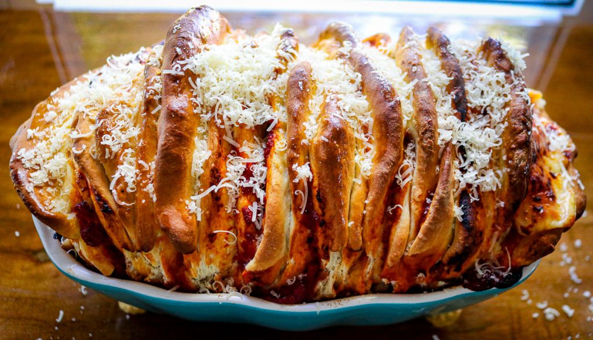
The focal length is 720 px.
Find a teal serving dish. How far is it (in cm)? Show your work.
Position in the image: (268, 310)
Endpoints: (54, 263), (517, 285)
Apparent size = sqrt((517 - 54)^2 + (285 - 263)^2) = 464 px
Actual size ≈ 23.1 cm
Distance from the camera = focal length * actual size / apparent size = 720 * 23.1 / 464 = 35.8 cm
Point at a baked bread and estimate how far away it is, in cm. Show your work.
Position in the image: (300, 164)
Endpoints: (14, 155), (574, 172)
Apparent size = sqrt((574 - 14)^2 + (172 - 155)^2) = 560 px
Actual size ≈ 27.4 cm
Distance from the camera = focal length * actual size / apparent size = 720 * 27.4 / 560 = 35.2 cm
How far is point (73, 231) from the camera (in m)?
0.35
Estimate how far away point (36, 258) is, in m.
0.42
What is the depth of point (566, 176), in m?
0.38
